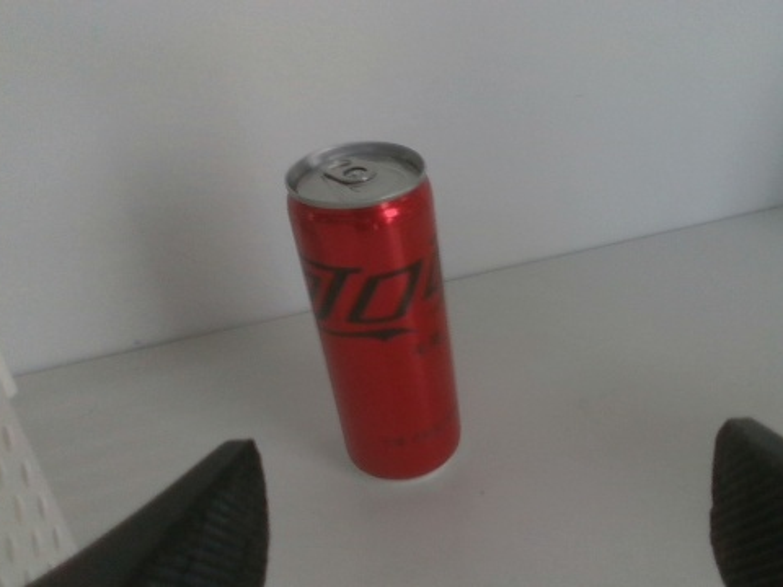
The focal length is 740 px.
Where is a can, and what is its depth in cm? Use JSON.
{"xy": [372, 310], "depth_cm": 28.1}
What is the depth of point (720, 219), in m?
0.55
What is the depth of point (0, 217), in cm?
40.2
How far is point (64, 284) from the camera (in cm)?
43.3
